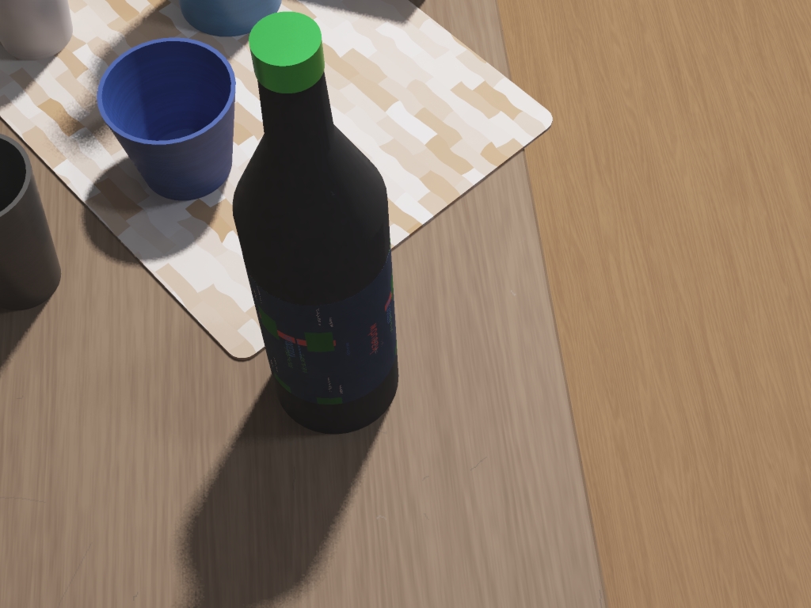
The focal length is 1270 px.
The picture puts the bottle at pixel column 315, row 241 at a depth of 594 millimetres.
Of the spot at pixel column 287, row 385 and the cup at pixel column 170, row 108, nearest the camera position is the spot at pixel column 287, row 385.
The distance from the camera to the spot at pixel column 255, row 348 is 790 millimetres.
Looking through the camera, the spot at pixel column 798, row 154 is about 1772 millimetres away.
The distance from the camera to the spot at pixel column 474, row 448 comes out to 755 millimetres.
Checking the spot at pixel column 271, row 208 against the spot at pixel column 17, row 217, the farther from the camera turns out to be the spot at pixel column 17, row 217.
